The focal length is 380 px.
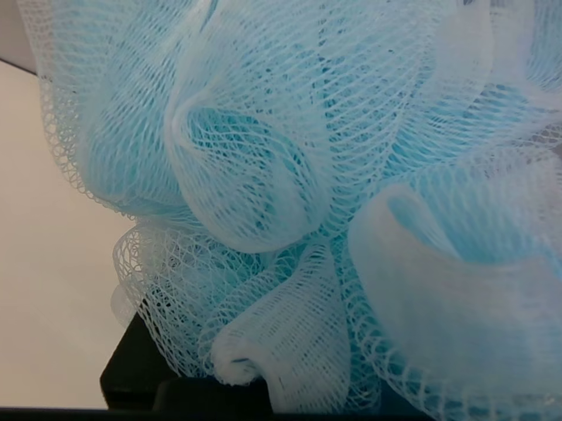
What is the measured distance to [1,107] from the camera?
301 mm

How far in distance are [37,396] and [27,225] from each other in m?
0.118

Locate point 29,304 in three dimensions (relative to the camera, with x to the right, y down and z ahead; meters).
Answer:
(-0.172, 0.064, 0.248)

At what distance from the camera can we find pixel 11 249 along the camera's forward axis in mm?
260

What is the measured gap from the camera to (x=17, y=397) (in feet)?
0.746

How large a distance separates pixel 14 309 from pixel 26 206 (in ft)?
0.250

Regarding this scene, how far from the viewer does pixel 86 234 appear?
266 mm

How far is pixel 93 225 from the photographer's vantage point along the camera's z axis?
0.269 meters

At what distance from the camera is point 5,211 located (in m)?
0.270

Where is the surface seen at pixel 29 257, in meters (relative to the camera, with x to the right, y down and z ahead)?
(-0.179, 0.033, 0.259)

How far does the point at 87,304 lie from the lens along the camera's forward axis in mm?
249

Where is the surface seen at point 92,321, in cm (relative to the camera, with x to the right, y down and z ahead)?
(-12.6, 7.4, 24.5)

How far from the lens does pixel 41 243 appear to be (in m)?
0.263

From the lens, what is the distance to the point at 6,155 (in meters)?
0.286

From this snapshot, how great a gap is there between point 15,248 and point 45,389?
100 mm

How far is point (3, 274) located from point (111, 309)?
85 mm
